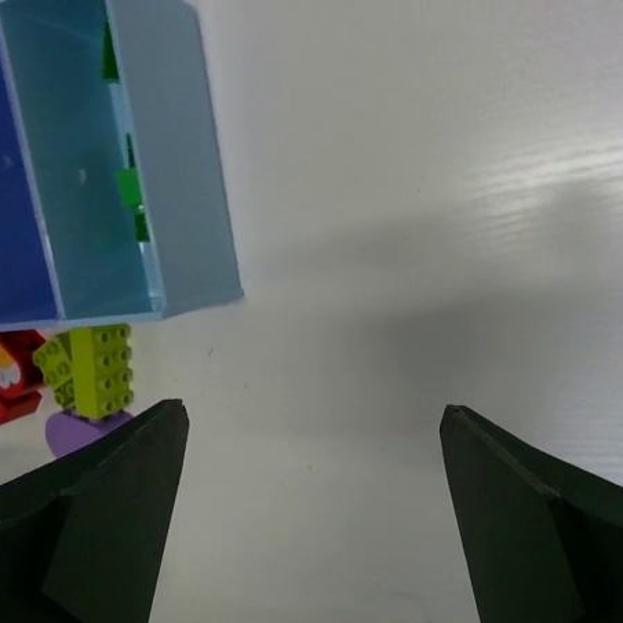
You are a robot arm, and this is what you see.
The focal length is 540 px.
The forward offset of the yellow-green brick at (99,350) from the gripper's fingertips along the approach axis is 146 mm.
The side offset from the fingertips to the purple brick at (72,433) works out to 167 mm to the left.
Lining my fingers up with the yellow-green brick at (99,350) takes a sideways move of 140 mm to the left.
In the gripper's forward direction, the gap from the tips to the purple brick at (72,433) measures 115 mm.
